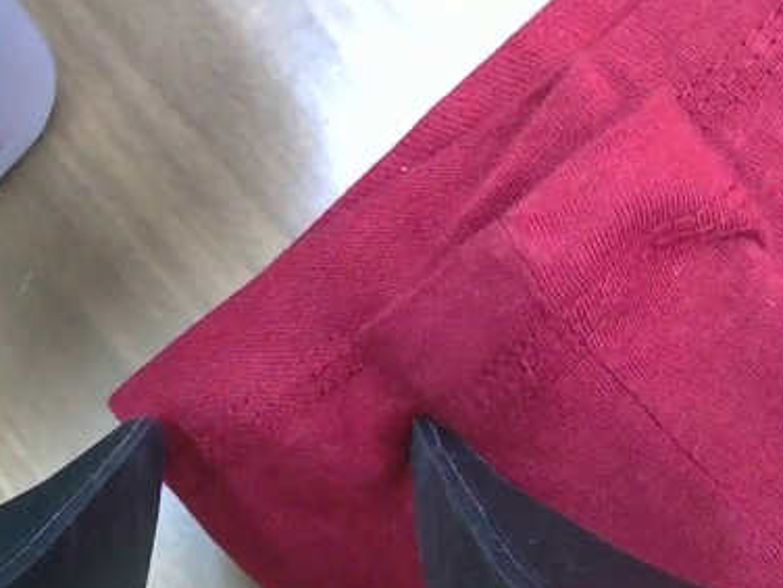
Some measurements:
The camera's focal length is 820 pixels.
Q: Please say distance from gripper finger tip until the red cloth located at (667, 261).
A: 3.0 inches.
